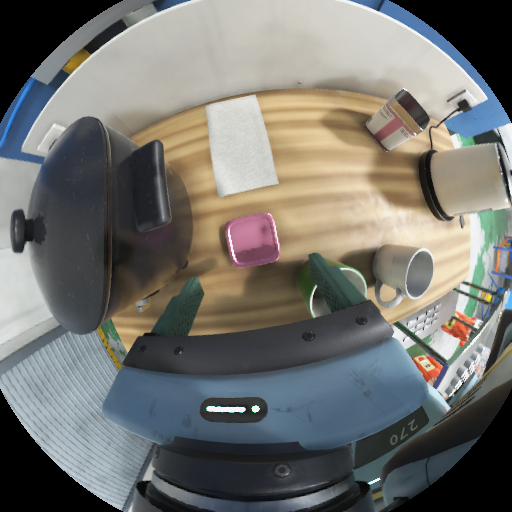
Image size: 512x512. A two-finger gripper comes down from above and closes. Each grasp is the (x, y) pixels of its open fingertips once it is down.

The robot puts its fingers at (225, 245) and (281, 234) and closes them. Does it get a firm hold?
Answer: Yes

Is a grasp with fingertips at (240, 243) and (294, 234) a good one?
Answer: No

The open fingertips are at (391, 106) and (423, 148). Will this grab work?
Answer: No

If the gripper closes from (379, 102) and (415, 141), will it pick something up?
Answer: Yes

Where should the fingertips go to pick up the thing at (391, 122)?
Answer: [[379, 101], [413, 143]]

